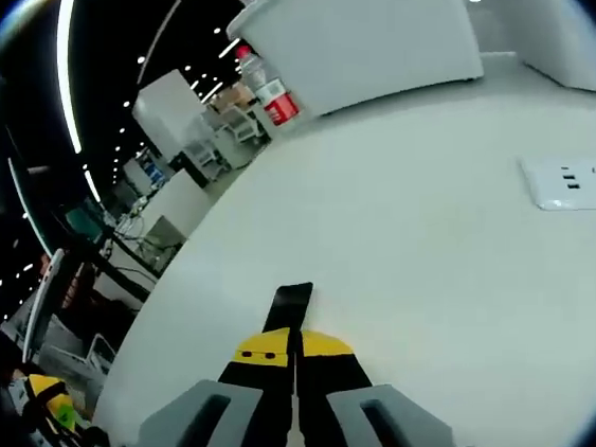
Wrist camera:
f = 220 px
Q1. Is it the spot at pixel <163, 118> or the spot at pixel <222, 274> that's closer to the camera? Tell me briefly.
A1. The spot at pixel <222, 274>, it seems.

Q2. Camera-to-spot at pixel <275, 308> range (centimeters)? No need to be exact. Tell me briefly.
A2. The spot at pixel <275, 308> sits about 13 cm away.

Q3. From where this photo was taken, how far away is the spot at pixel <251, 294> (centimeters)? No need to be exact. Tell me briefly.
A3. 17 cm.

Q4. How far from the camera would you say the spot at pixel <464, 292> is (centimeters)? No need to be exact. Tell me briefly.
A4. The spot at pixel <464, 292> sits about 8 cm away.

Q5. Camera-to-spot at pixel <273, 51> range (centimeters)? No need to be exact. Tell me briefly.
A5. Its depth is about 32 cm.

